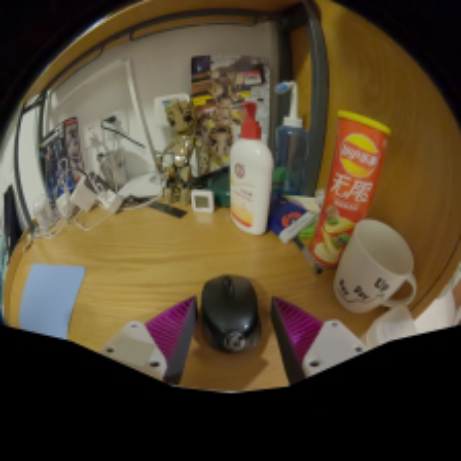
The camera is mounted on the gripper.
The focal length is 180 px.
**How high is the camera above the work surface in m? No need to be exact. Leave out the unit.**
0.20

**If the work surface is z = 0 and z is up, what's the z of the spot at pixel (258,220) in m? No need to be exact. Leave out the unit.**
0.03

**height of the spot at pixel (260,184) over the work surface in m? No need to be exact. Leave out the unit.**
0.09

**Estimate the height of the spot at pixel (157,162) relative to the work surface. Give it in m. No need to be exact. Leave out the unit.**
0.08

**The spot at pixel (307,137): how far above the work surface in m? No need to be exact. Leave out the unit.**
0.15

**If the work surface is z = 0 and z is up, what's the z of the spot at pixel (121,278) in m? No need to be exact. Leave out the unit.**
0.00

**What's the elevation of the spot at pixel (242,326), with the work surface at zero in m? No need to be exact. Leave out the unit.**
0.04

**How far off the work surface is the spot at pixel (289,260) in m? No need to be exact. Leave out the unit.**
0.00

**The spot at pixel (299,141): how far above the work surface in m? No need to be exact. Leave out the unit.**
0.14

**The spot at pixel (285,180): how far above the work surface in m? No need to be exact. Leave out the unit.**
0.05

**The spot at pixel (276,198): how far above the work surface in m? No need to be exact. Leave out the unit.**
0.03

